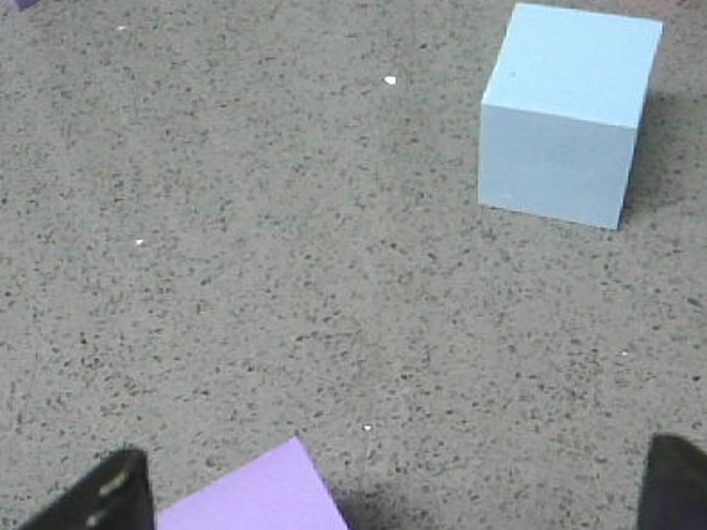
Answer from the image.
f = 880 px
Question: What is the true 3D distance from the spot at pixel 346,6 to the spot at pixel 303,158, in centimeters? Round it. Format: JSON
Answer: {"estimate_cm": 11}

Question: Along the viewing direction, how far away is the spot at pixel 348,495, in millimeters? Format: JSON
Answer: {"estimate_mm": 313}

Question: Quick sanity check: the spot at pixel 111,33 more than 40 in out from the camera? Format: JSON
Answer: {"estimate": false}

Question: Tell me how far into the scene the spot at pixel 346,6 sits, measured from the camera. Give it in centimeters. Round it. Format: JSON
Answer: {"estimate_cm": 47}

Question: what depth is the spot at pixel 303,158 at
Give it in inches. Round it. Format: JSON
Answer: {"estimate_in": 16}

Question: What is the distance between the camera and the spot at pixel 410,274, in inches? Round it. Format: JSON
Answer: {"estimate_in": 14}

